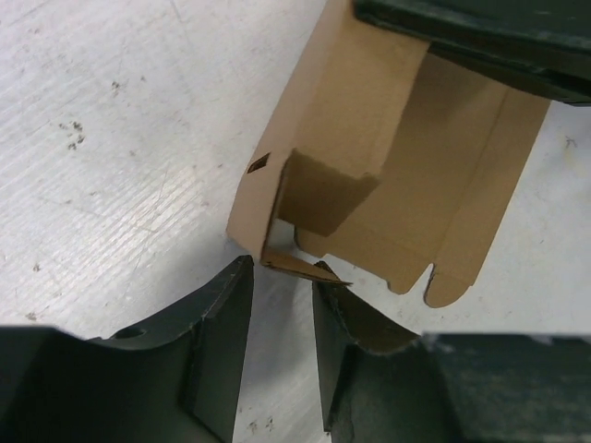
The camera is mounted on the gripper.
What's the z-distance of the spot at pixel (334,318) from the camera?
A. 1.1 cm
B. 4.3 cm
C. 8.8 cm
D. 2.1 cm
C
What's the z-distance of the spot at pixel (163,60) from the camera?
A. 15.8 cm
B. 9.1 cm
A
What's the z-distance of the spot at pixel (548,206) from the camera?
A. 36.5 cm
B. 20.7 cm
B
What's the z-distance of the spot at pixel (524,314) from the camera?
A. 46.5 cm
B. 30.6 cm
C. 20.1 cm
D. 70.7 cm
C
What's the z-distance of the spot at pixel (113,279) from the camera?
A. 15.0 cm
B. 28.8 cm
A
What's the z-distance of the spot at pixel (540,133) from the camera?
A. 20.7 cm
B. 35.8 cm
A
